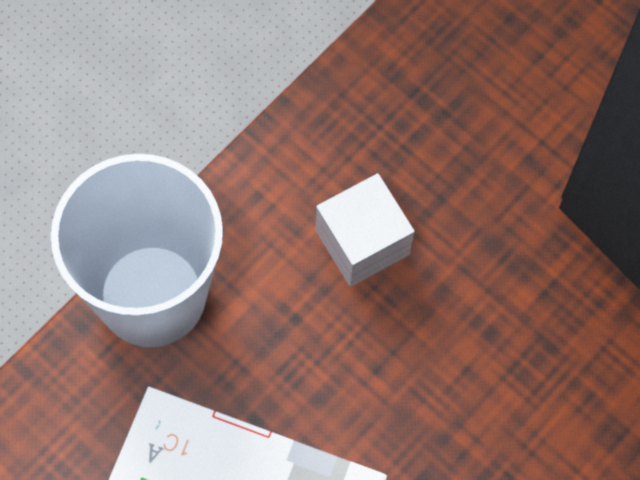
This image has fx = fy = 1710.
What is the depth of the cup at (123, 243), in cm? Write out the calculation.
Real size ≈ 8.0 cm
Edge pixels: (53, 224), (214, 269)
Size in the image = √((214 - 53)² + (269 - 224)²) = 167 px
Depth = focal length · real size / size in the image = 1710 · 8.0 / 167 = 81.9 cm
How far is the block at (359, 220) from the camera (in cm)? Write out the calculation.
Real size ≈ 4.7 cm
Edge pixels: (344, 192), (384, 267)
Size in the image = √((384 - 344)² + (267 - 192)²) = 85 px
Depth = focal length · real size / size in the image = 1710 · 4.7 / 85 = 94.6 cm
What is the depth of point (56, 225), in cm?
81.5
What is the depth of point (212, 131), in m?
1.915
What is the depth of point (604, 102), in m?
0.795
